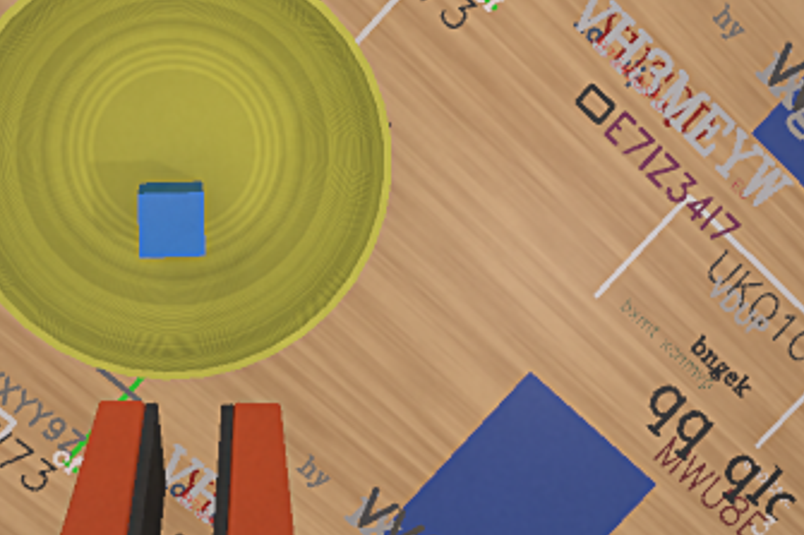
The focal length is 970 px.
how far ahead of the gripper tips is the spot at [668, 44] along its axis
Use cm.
29.9 centimetres or so.

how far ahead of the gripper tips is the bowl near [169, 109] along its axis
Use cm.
26.1 centimetres or so.

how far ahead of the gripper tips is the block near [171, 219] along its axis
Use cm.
21.7 centimetres or so.

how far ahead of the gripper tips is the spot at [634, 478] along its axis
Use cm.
19.5 centimetres or so.

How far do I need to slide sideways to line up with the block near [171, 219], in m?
Looks like 0.034 metres to the left.

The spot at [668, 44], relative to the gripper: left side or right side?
Right.

